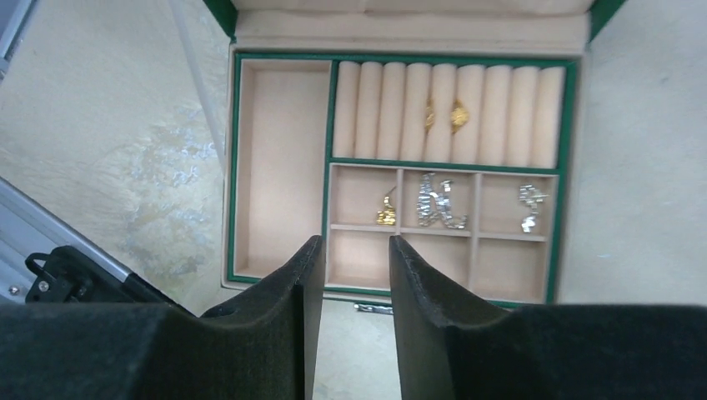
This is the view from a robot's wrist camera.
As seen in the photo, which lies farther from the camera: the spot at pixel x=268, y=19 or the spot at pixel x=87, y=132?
For the spot at pixel x=268, y=19 versus the spot at pixel x=87, y=132, the deeper object is the spot at pixel x=87, y=132.
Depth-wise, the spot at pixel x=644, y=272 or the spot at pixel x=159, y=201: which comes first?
Between the spot at pixel x=159, y=201 and the spot at pixel x=644, y=272, the nearer to the camera turns out to be the spot at pixel x=644, y=272.
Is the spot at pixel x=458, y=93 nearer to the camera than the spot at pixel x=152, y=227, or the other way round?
When the spot at pixel x=152, y=227 and the spot at pixel x=458, y=93 are compared by distance to the camera, the closer is the spot at pixel x=458, y=93.
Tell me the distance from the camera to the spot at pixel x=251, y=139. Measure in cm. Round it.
The distance between the camera and the spot at pixel x=251, y=139 comes out to 26 cm.
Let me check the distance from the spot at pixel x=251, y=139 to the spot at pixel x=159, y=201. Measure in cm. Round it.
Between the spot at pixel x=251, y=139 and the spot at pixel x=159, y=201, the distance is 12 cm.
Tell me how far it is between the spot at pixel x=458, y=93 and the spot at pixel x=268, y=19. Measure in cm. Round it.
From the spot at pixel x=458, y=93 to the spot at pixel x=268, y=19 it is 13 cm.
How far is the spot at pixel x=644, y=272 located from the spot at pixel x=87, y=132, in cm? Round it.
From the spot at pixel x=644, y=272 to the spot at pixel x=87, y=132 it is 48 cm.
